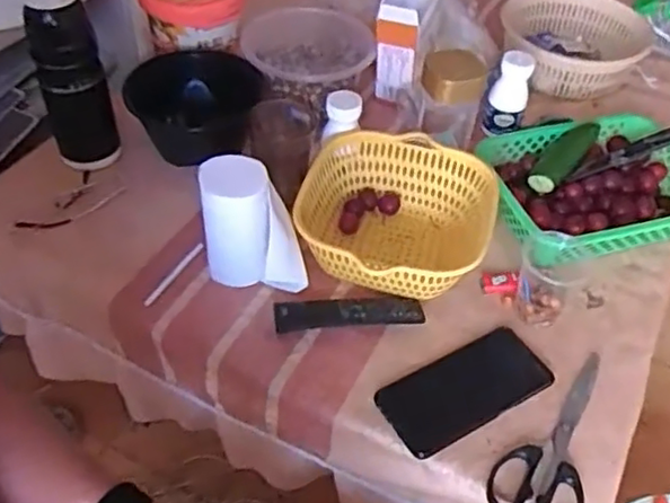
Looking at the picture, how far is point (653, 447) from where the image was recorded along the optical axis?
1.038 metres

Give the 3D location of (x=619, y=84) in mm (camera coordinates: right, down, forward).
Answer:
(409, -241, 1002)

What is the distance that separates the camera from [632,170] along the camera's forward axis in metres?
0.832

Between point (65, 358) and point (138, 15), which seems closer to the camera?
point (65, 358)

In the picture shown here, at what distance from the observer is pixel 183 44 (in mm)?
896

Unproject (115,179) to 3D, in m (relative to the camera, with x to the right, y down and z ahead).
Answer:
(-0.257, -0.084, 0.816)

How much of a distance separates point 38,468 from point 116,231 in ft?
1.357

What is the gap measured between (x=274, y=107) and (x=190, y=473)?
55.7cm

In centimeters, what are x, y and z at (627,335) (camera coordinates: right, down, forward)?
(29.4, 8.5, 70.2)

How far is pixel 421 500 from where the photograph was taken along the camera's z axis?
0.655m

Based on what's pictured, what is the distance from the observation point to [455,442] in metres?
0.615

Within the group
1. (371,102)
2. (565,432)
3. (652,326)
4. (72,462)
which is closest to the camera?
(72,462)

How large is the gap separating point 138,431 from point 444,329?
0.573m

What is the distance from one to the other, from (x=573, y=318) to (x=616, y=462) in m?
0.160

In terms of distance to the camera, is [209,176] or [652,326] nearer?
[209,176]

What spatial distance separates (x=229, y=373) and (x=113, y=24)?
610 millimetres

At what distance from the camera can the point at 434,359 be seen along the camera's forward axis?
0.672 m

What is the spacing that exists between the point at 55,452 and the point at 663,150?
28.86 inches

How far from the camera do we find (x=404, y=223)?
2.614 ft

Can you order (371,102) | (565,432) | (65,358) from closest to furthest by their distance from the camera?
(565,432)
(65,358)
(371,102)

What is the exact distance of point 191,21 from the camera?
0.876m

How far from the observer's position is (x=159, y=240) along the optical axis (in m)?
0.792

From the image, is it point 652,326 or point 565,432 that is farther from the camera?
point 652,326
